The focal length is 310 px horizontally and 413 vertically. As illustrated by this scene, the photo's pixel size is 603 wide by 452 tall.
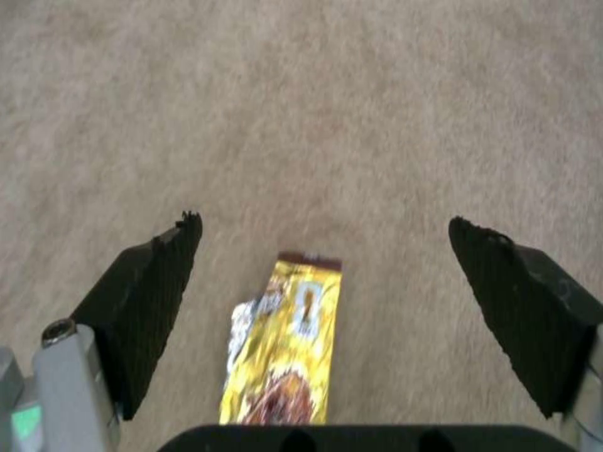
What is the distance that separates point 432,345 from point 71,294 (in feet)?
0.907

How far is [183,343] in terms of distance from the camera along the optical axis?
222 millimetres

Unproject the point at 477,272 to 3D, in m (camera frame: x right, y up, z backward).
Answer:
(0.060, -0.011, -0.105)

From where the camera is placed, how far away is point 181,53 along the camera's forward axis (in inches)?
11.36

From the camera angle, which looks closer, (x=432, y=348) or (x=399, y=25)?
(x=432, y=348)

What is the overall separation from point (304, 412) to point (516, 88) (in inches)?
13.77

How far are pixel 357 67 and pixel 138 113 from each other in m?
0.212

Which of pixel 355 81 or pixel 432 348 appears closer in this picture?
pixel 432 348

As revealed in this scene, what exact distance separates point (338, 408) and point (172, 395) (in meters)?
0.118

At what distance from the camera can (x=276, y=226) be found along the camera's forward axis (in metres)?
0.257

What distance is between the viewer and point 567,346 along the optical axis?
2.83 inches

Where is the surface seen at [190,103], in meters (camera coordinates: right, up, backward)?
(-0.101, 0.085, -0.276)

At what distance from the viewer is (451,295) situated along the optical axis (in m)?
0.265

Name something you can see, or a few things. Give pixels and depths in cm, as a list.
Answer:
- yellow wrapper (288, 345): 21.9 cm

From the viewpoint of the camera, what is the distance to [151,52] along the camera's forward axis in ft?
0.931

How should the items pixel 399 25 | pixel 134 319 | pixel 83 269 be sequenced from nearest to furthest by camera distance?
pixel 134 319 < pixel 83 269 < pixel 399 25

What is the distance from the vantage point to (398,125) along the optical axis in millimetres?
305

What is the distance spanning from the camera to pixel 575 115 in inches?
13.73
